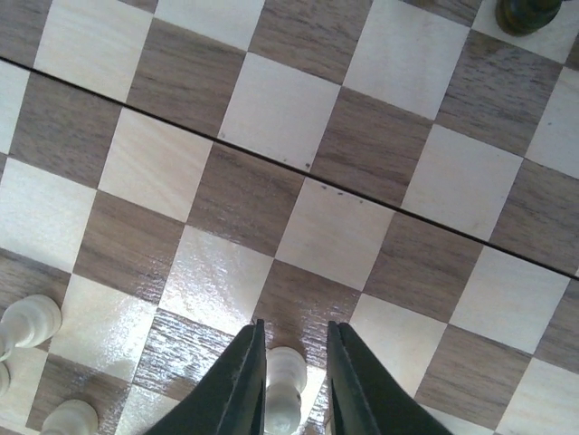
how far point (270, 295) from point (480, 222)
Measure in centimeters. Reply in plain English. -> Point (270, 295) and point (480, 222) sit about 7.1 cm from each other.
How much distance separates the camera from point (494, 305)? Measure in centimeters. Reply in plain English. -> The distance from the camera to point (494, 305) is 11.4 cm.
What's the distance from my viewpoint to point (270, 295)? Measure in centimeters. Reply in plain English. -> Point (270, 295) sits 11.6 cm from the camera.
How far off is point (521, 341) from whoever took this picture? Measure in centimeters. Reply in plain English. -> Measured from the camera, point (521, 341) is 11.6 cm away.
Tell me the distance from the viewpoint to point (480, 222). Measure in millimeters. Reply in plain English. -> Looking through the camera, point (480, 222) is about 111 mm away.
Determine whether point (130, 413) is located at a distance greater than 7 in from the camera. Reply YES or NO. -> NO.
